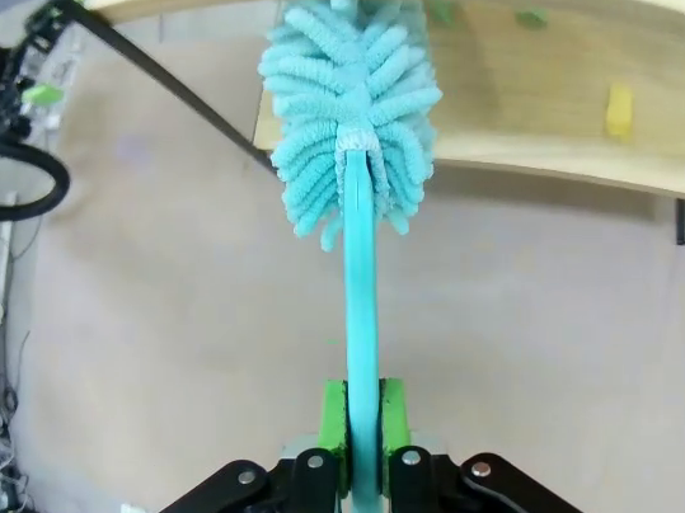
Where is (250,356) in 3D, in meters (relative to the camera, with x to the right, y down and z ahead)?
(-0.097, 0.106, 0.479)

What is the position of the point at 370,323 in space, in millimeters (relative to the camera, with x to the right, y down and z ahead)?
(8, 19, 131)

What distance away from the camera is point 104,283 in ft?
1.791

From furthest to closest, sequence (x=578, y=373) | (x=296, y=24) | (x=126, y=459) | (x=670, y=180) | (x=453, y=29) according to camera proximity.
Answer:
1. (x=126, y=459)
2. (x=578, y=373)
3. (x=453, y=29)
4. (x=670, y=180)
5. (x=296, y=24)

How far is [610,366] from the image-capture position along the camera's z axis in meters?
0.378

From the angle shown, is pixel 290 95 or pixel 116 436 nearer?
pixel 290 95

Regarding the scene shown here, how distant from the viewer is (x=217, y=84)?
0.521 metres

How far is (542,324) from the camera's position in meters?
0.402

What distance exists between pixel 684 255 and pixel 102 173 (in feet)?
2.272

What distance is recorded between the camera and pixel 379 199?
5.69 inches

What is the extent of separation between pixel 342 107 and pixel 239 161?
0.390 metres

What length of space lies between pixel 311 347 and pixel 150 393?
0.220m

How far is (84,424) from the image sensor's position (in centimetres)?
54.2

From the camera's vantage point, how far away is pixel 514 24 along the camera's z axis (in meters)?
0.274

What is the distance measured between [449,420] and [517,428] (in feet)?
0.221

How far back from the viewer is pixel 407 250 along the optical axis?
0.443 metres

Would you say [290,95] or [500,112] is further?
[500,112]

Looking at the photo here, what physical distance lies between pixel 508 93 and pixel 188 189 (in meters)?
0.379

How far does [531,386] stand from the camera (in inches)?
15.67

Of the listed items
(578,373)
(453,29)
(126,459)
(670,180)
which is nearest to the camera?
(670,180)

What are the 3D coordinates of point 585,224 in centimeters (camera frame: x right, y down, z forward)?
(22.9, -3.2, 39.7)

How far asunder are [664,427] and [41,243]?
81.9 centimetres

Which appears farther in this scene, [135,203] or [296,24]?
[135,203]
